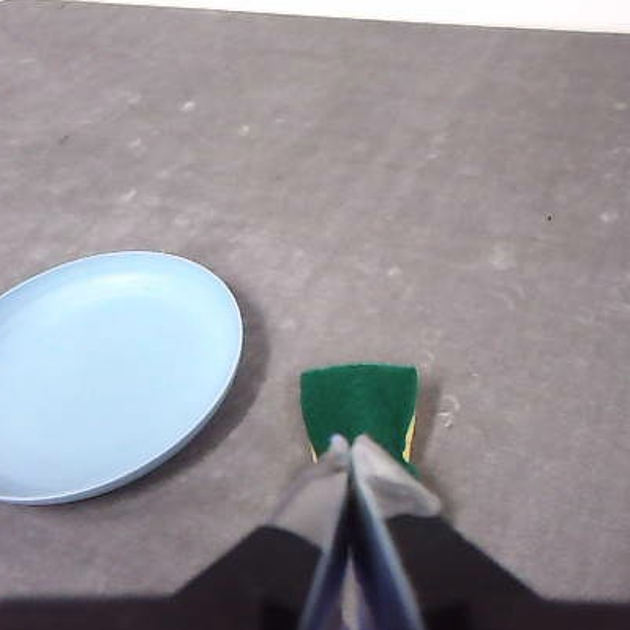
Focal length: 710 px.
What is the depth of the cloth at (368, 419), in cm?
39.2
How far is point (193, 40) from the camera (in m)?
0.799
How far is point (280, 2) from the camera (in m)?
0.813
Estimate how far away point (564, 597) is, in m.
0.338
